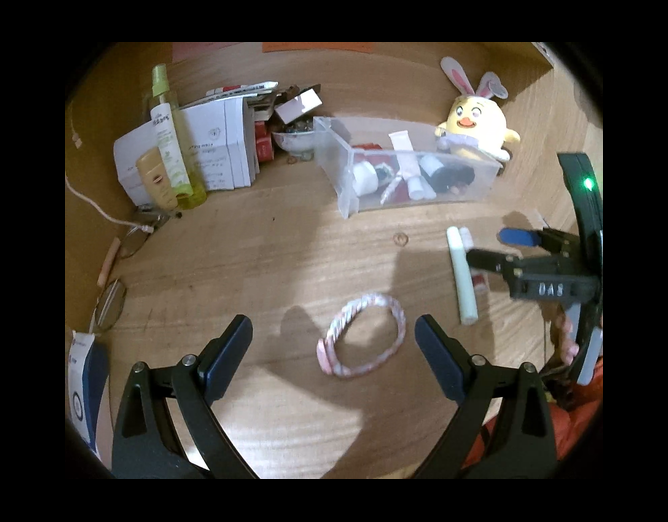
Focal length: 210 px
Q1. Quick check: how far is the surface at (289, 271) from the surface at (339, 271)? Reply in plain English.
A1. Straight line: 1.7 inches.

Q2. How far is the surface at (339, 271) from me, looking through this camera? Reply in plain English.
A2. Close to 6.9 inches.

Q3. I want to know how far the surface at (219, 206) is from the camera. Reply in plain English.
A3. 9.4 inches or so.

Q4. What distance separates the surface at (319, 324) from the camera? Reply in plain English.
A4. The depth is 5.7 inches.

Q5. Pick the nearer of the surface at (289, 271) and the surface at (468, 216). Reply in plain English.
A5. That's the surface at (289, 271).

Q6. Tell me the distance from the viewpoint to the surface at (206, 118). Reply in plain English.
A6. The surface at (206, 118) sits about 6.9 inches away.

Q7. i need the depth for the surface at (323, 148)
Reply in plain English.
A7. Roughly 9.8 inches.

